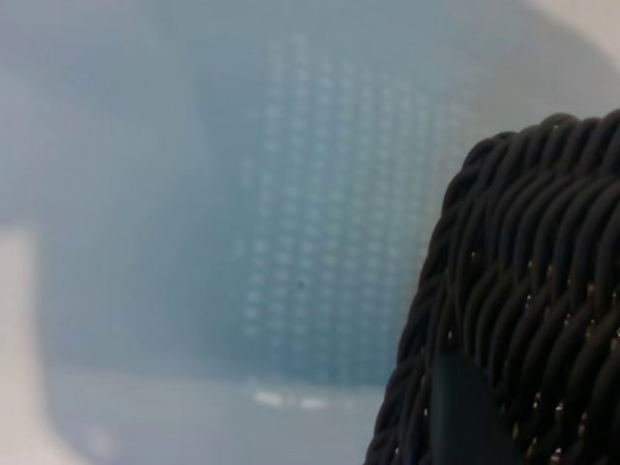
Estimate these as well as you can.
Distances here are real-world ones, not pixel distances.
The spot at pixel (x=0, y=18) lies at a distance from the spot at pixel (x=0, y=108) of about 1.0 inches.
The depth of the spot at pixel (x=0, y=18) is 5.5 inches.
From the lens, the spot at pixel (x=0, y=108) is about 5.6 inches away.
